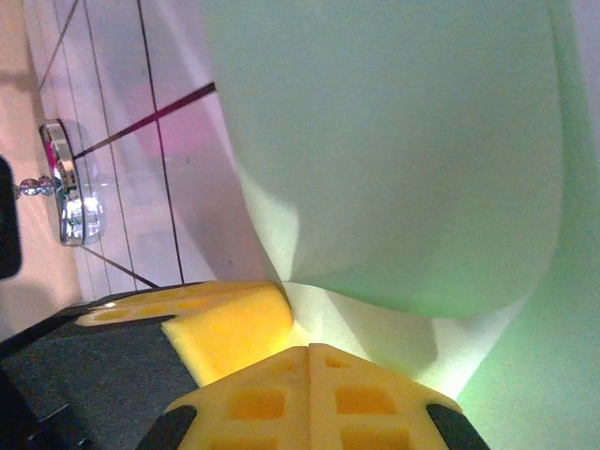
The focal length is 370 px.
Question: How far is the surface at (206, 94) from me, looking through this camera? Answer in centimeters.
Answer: around 14.3 cm

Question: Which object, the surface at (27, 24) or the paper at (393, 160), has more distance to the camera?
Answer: the surface at (27, 24)

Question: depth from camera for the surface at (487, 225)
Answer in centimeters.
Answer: around 7.0 cm

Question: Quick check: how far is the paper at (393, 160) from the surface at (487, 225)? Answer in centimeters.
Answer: around 2.5 cm

